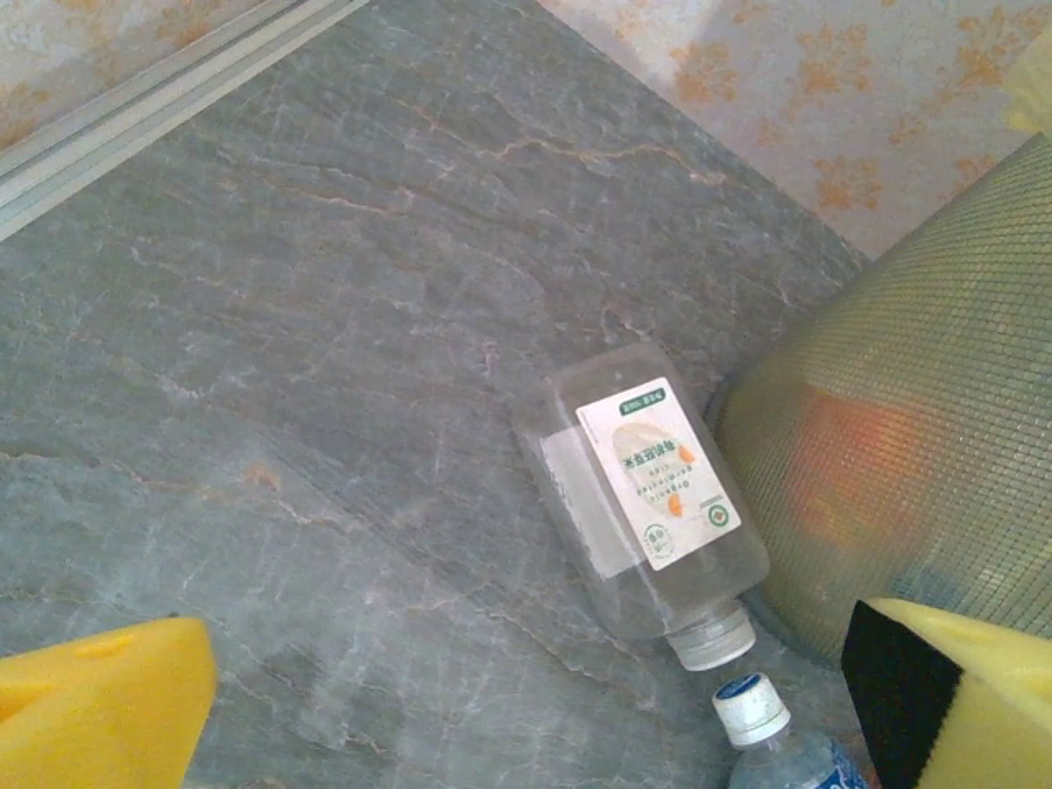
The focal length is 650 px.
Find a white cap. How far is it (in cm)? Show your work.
Pixel: (750, 707)
Opposite edges: (721, 722), (778, 696)
Size in the image = sqrt((778 - 721)^2 + (722 - 696)^2) = 63 px
Physical size: about 3.0 cm
Depth = focal length * physical size / size in the image = 650 * 3.0 / 63 = 31.0 cm
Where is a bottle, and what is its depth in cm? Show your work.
Pixel: (641, 493)
Opposite edges: (578, 364), (721, 663)
Size in the image = sqrt((721 - 578)^2 + (663 - 364)^2) = 331 px
Physical size: about 16.1 cm
Depth = focal length * physical size / size in the image = 650 * 16.1 / 331 = 31.6 cm
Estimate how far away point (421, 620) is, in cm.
31.0
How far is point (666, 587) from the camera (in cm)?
30.2
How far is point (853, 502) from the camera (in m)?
0.283
